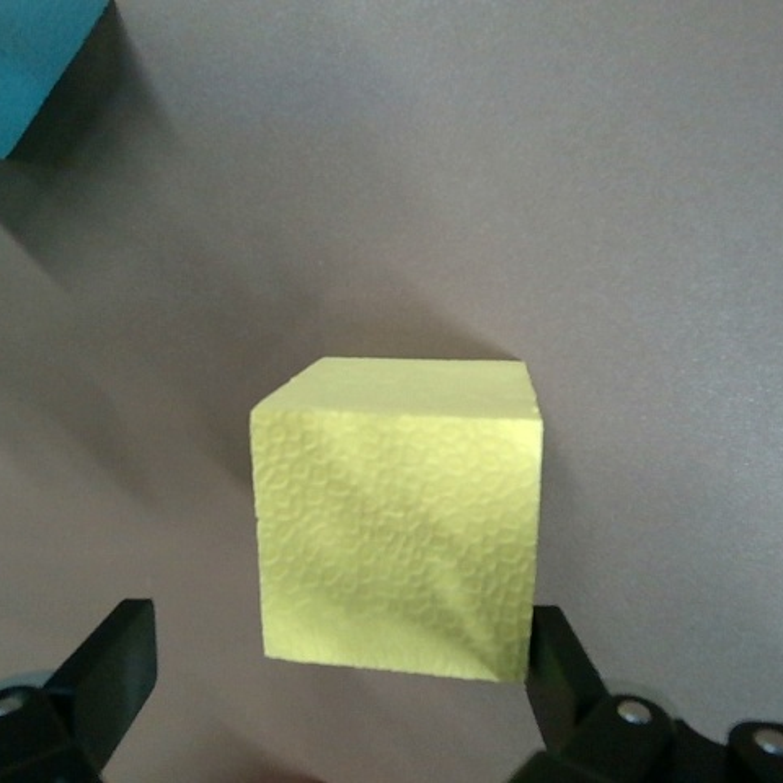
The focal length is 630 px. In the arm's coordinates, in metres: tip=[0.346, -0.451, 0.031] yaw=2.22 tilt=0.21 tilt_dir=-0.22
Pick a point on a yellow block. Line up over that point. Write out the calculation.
Yellow block: pixel (397, 517)
Spot straight below the gripper: (369, 563)
Error right in the picture ≈ 0.019 m
Error up in the picture ≈ 0.045 m
Picture right, in the arm's axes = (cos(yaw), sin(yaw)) = (cos(2.22), sin(2.22)) = (-0.605, 0.797)
Picture up, in the arm's axes = (-sin(yaw), cos(yaw)) = (-0.797, -0.605)
Move = error right × picture right + error up × picture up = 0.019 × (-0.605, 0.797) + 0.045 × (-0.797, -0.605) = (-0.047, -0.012) m
New position = tip + move = (0.346, -0.451) + (-0.047, -0.012) = (0.299, -0.463) m
Length of the move = √((-0.047)² + (-0.012)²) = 0.049 m
Lined up before the move (within 0.02 m)? 0.049 ≥ 0.02, so no
